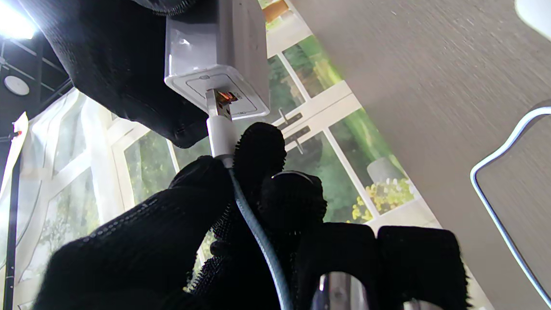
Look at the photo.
Query: What's the distance to pixel (78, 152) from the camera position? (Unit: inches) Just the number.
Result: 30.2
Query: Pixel (96, 149) vs pixel (18, 50): is the first one nearer the camera?
Result: Yes.
Query: Estimate how far pixel (18, 50) lies from pixel (403, 131) in the physical scene. (Unit: inches) Just the number.
Result: 101.1
Query: Is pixel (396, 247) farther from the camera than pixel (482, 121), or is it the other way around?
Result: pixel (482, 121)
Query: Guess how far pixel (403, 131) is from the lens. (Unit: inches) Just the number.
Result: 14.4
Query: distance from camera to pixel (468, 142)? (Unit: inches) Just the number.
Result: 8.6
Query: Kindly provide the distance between pixel (96, 149) and pixel (482, 121). (Unit: inches) Just the number.
Result: 33.5
